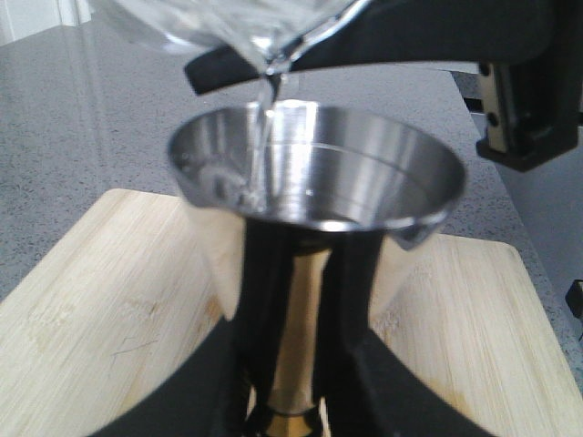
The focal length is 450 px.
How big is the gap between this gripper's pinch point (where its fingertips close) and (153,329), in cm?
12.2

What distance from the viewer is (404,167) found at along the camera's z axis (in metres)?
0.085

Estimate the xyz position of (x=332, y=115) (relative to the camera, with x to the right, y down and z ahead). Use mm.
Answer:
(8, -17, 91)

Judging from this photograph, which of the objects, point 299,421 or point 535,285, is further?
point 535,285

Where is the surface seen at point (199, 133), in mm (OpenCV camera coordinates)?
(-17, -12, 83)

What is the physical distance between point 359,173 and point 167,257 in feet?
0.630

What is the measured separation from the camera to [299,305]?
0.212 feet

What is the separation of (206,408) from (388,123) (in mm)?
59

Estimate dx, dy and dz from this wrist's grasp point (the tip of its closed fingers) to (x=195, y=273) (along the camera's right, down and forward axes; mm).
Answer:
(-53, 7, 132)

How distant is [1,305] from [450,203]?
22.8 centimetres

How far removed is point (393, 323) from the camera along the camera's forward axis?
229 millimetres

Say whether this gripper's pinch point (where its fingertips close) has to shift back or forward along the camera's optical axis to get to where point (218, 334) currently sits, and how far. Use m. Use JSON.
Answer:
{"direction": "back", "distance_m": 0.027}

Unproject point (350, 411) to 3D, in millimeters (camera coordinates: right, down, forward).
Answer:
(11, 39, 83)

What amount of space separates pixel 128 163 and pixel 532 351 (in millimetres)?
319

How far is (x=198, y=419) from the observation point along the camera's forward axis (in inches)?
2.54

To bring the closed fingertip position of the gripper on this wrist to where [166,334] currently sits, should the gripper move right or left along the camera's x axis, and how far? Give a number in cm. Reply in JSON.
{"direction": "left", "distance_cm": 5.9}

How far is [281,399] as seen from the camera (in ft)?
0.289

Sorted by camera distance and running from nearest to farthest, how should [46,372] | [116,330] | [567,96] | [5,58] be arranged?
[567,96] < [46,372] < [116,330] < [5,58]

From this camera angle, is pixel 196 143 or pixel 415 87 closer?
pixel 196 143

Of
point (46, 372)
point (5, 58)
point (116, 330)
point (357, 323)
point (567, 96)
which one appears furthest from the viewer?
point (5, 58)

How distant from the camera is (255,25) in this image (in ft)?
0.278

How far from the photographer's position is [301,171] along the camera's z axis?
0.095 m

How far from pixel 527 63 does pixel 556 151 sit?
1.01 inches

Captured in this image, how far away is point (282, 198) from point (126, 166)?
0.315m

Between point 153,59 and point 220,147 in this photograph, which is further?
point 153,59

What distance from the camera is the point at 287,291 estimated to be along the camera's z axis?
62mm

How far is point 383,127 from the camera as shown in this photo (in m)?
0.087
